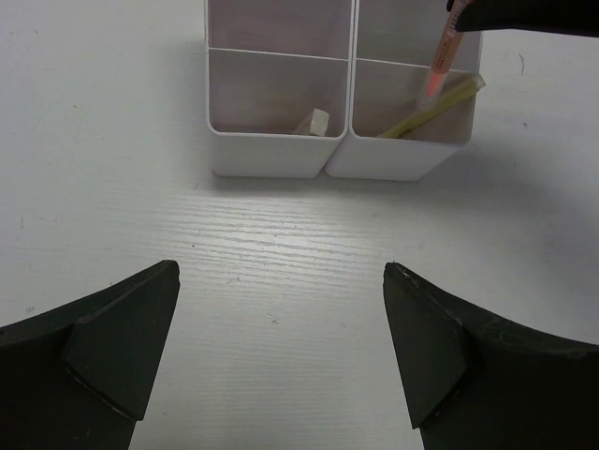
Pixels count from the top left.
Q: Lateral shift needed to align the end effector with the pinkish pencil at (x=437, y=68)?
(A) right: 94 mm
(B) left: 94 mm
A: A
Q: how much do we shift the wrist sideways to center the fingers on the yellowish pencil at (x=432, y=105)
(A) left: 105 mm
(B) right: 105 mm
A: B
Q: how much further forward from the fingertips to the beige eraser at (x=314, y=123)
(A) 488 mm
(B) 255 mm
(C) 934 mm
(D) 133 mm
A: D
Q: Are my finger tips less than 250 mm off from the tray at (x=272, y=159)?
(A) Yes
(B) No
A: A
Q: Work out how far the yellowish pencil at (x=432, y=105) is from the camera's viewpoint.
(A) 46 mm
(B) 263 mm
(C) 83 mm
(D) 148 mm
A: B
Q: Does the beige eraser at (x=314, y=123) appear on the right-hand side relative to the gripper?
(A) No
(B) Yes
A: B
